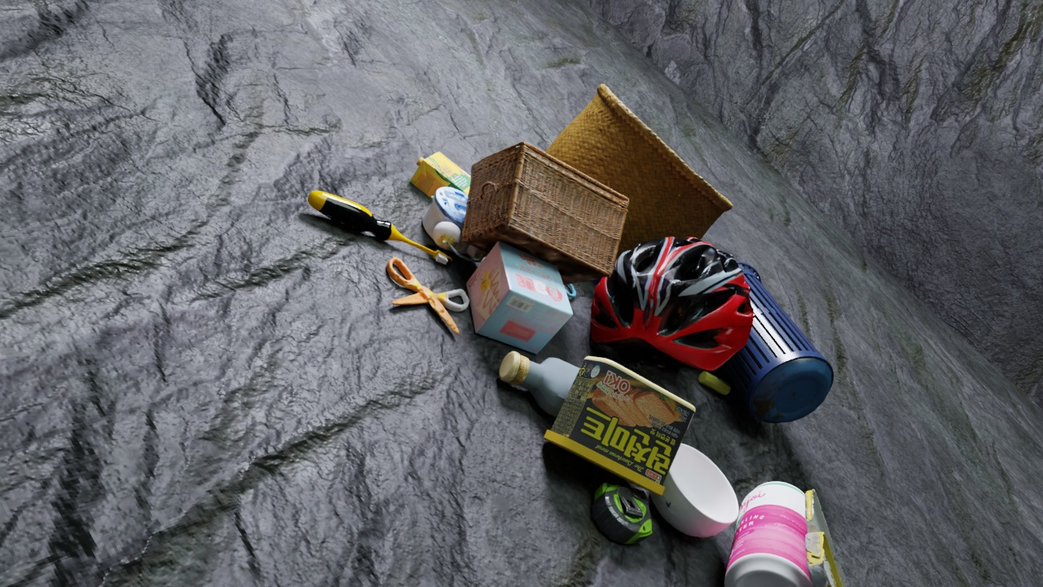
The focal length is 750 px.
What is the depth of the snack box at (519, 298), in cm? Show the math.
Edge pixels: (469, 278), (566, 323)
True size across the line of sight ≈ 13.0 cm
Size in the image = √((566 - 469)² + (323 - 278)²) = 107 px
Depth = focal length · true size / size in the image = 750 · 13.0 / 107 = 91.1 cm
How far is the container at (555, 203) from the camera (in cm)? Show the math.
Edge pixels: (470, 184), (620, 242)
True size across the line of sight ≈ 20.7 cm
Size in the image = √((620 - 470)² + (242 - 184)²) = 161 px
Depth = focal length · true size / size in the image = 750 · 20.7 / 161 = 96.4 cm
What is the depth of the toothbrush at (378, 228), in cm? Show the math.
Edge pixels: (307, 198), (450, 257)
True size across the line of sight ≈ 18.6 cm
Size in the image = √((450 - 307)² + (257 - 198)²) = 155 px
Depth = focal length · true size / size in the image = 750 · 18.6 / 155 = 90.0 cm
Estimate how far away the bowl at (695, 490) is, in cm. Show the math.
Edge pixels: (666, 477), (737, 517)
True size across the line of sight ≈ 9.0 cm
Size in the image = √((737 - 666)² + (517 - 477)²) = 81 px
Depth = focal length · true size / size in the image = 750 · 9.0 / 81 = 83.3 cm
